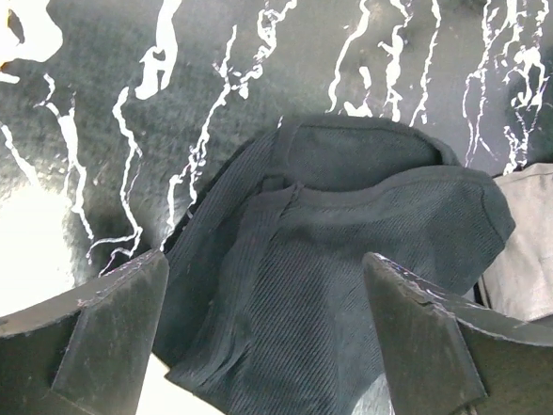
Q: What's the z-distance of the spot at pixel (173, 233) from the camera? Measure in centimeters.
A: The depth is 17.1 centimeters.
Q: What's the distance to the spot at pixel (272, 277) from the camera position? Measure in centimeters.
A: 17.0 centimeters, roughly.
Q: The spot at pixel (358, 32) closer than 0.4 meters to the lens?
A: yes
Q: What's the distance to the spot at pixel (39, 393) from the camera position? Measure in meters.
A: The spot at pixel (39, 393) sits about 0.065 meters away.
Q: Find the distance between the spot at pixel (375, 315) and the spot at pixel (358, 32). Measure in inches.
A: I'd say 6.1 inches.
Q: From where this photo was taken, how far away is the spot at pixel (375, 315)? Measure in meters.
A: I'd say 0.138 meters.
